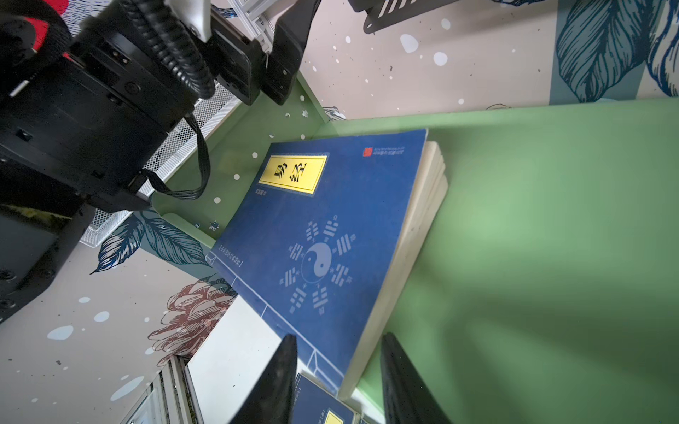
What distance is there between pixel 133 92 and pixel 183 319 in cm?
67.5

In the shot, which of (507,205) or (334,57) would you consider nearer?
(507,205)

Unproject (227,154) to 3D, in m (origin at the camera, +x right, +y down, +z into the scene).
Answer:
(-0.113, -0.052, 0.244)

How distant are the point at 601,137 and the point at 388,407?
0.16 meters

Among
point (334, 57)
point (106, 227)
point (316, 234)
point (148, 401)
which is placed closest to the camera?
point (316, 234)

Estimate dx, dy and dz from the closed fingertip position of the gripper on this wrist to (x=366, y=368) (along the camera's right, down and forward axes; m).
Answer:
(0.015, 0.025, 0.026)

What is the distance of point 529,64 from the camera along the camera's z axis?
0.34 m

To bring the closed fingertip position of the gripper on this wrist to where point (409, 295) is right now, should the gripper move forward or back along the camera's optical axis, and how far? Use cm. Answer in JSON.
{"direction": "forward", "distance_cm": 3.6}

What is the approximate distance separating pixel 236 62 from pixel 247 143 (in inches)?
4.29

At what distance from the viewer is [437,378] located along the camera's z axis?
104 millimetres

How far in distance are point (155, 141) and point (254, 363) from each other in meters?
0.48

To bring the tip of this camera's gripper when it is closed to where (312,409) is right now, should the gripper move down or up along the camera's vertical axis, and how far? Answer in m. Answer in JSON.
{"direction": "down", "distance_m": 0.243}

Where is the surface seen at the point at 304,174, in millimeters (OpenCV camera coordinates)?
(-28, -26, 198)

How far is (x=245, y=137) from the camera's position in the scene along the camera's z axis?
25.3cm

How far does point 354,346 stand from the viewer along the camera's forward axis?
4.37 inches

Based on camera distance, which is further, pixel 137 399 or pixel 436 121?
pixel 137 399

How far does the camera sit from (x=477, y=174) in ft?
0.50

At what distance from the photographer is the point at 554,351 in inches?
3.58

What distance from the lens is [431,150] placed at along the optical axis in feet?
0.43

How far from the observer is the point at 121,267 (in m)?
0.53

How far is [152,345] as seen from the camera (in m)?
0.60

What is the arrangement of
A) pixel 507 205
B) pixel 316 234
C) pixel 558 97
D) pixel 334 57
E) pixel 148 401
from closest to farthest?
pixel 507 205 → pixel 316 234 → pixel 558 97 → pixel 334 57 → pixel 148 401

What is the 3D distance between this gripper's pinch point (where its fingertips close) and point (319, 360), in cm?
3.1

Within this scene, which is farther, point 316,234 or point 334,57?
point 334,57

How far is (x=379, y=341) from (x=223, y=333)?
0.60m

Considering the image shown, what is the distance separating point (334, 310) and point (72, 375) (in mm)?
744

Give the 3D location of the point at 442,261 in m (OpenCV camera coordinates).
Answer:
(0.057, 0.028, 0.131)
